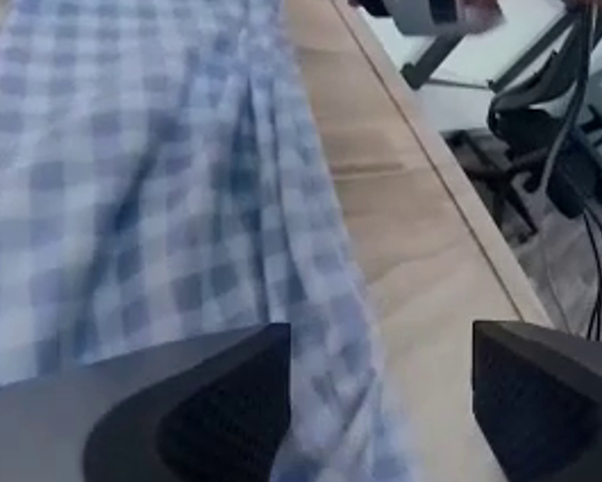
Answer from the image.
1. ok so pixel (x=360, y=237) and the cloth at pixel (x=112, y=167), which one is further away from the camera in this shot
Pixel (x=360, y=237).
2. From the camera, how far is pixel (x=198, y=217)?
154 millimetres.
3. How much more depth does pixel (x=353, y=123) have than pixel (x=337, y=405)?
87 millimetres.
